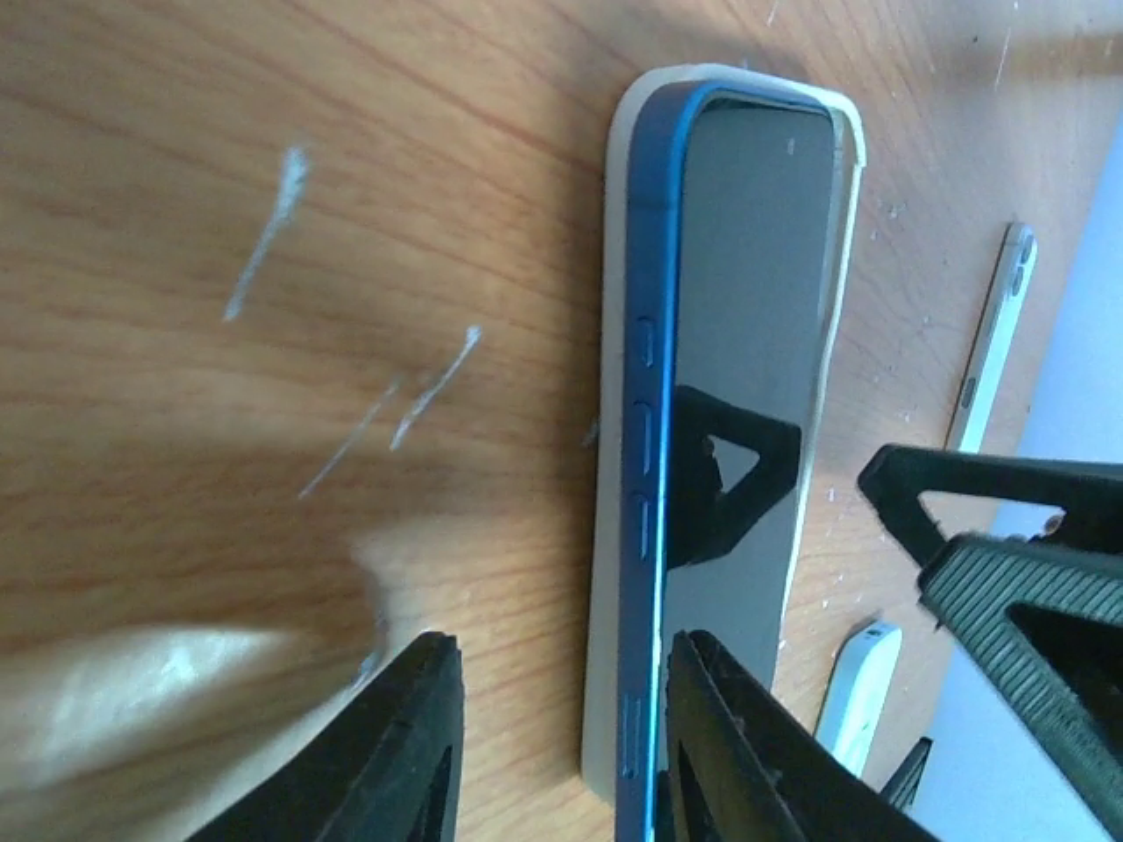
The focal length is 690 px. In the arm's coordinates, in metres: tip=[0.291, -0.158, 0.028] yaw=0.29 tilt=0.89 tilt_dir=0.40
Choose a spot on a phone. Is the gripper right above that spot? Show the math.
Phone: pixel (730, 185)
Spot straight below the gripper: (462, 616)
Error right in the picture ≈ 0.041 m
Error up in the picture ≈ 0.064 m
Picture right, in the arm's axes = (cos(yaw), sin(yaw)) = (cos(0.29), sin(0.29)) = (0.958, 0.286)
Picture up, in the arm's axes = (-sin(yaw), cos(yaw)) = (-0.286, 0.958)
Move = error right × picture right + error up × picture up = 0.041 × (0.958, 0.286) + 0.064 × (-0.286, 0.958) = (0.021, 0.073) m
Target = tip + move = (0.291, -0.158) + (0.021, 0.073) = (0.312, -0.085) m
Distance to move = √(0.021² + 0.073²) = 0.076 m
Lined up (within 0.02 m)? 0.076 ≥ 0.02, so no
